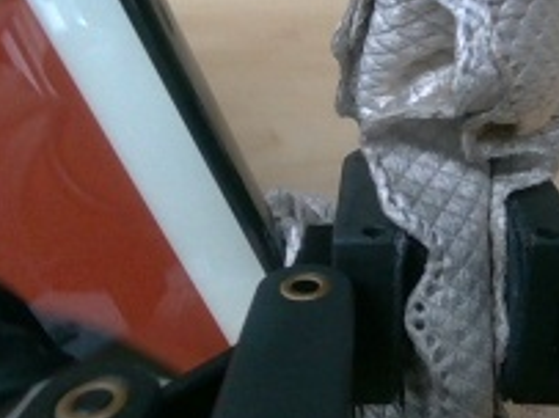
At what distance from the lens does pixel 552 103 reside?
0.265 ft

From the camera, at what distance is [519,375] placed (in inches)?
3.09

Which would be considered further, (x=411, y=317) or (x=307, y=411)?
(x=411, y=317)

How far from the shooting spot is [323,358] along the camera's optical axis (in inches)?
2.41

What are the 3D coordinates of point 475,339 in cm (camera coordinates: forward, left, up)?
(8.1, -2.7, -1.8)

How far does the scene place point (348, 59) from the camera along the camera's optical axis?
90mm

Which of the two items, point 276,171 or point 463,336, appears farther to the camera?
point 276,171

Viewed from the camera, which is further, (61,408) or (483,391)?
(483,391)

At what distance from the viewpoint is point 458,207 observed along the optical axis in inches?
3.25

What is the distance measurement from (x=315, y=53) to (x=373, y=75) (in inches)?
6.60

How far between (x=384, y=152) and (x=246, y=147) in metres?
0.14

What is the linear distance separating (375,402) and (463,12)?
0.178 feet

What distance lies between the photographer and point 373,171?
8.6cm

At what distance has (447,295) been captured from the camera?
0.08m

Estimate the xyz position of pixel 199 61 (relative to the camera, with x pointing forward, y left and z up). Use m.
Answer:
(0.273, 0.035, 0.066)

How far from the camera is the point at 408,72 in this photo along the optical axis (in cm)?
8.4

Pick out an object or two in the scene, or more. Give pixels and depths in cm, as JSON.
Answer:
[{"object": "bunched grey cloth", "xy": [491, 75], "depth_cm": 7.6}]
